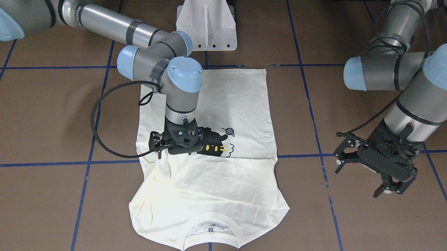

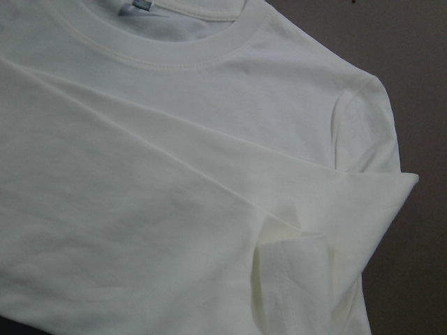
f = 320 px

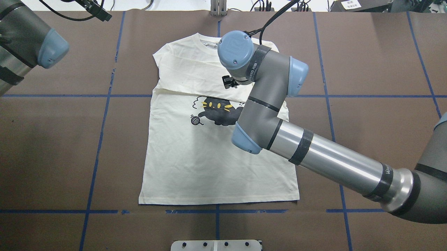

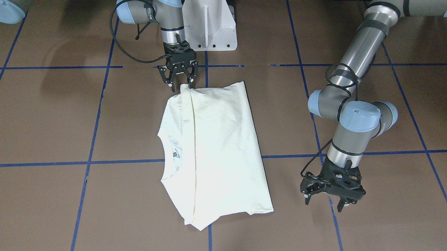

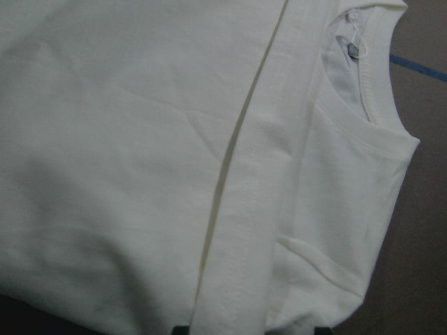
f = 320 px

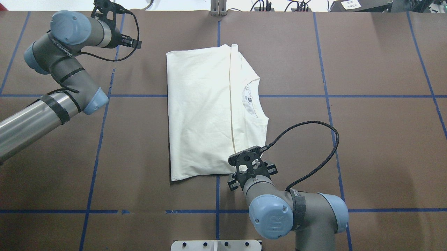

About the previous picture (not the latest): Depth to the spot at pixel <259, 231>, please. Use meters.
~0.198 m

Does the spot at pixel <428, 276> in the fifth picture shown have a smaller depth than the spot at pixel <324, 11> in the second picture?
Yep

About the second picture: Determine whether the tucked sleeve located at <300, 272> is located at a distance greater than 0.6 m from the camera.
Nope

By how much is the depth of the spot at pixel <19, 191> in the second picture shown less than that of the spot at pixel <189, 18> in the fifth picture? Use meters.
0.067 m

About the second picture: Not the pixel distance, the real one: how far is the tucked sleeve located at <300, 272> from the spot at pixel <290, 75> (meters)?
~0.166 m

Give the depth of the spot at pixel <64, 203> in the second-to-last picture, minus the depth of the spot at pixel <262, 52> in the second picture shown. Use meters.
-0.095 m

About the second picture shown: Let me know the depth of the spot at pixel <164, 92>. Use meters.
~0.248 m

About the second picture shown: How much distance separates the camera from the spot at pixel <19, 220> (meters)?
~0.200 m

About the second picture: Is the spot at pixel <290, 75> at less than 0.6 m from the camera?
Yep

